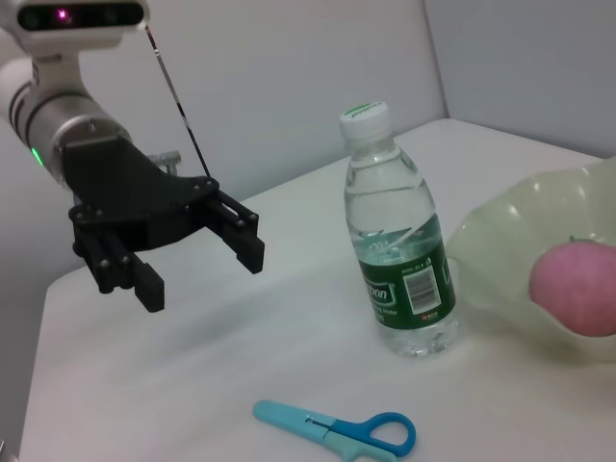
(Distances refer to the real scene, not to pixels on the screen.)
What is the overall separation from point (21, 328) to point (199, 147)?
329 mm

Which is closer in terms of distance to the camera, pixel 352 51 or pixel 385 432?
pixel 385 432

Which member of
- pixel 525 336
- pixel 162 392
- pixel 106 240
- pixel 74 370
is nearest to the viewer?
pixel 106 240

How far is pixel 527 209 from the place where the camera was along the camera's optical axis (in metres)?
0.468

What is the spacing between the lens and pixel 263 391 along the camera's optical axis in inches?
16.89

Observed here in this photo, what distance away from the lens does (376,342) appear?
0.441 metres

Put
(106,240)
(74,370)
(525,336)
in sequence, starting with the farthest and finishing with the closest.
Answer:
1. (74,370)
2. (525,336)
3. (106,240)

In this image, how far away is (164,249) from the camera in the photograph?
0.725 m

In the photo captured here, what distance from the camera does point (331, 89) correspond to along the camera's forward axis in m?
0.805

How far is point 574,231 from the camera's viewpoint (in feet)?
1.521

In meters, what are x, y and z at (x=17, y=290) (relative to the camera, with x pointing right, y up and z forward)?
(-0.375, -0.073, 0.744)

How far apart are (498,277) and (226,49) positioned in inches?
18.89

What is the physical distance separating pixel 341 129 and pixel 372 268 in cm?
9.4

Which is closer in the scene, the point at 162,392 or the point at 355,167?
the point at 355,167

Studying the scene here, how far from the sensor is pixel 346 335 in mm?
459

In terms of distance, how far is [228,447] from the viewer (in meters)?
0.389

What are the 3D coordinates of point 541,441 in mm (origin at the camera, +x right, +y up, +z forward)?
(124, -114, 323)

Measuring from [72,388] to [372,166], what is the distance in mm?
333

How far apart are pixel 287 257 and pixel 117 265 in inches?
11.94

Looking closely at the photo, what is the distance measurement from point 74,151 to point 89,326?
284 mm

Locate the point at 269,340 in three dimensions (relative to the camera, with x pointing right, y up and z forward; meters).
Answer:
(-0.037, -0.089, 0.484)

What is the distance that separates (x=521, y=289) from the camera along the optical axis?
435 millimetres

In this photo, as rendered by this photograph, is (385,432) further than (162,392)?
No
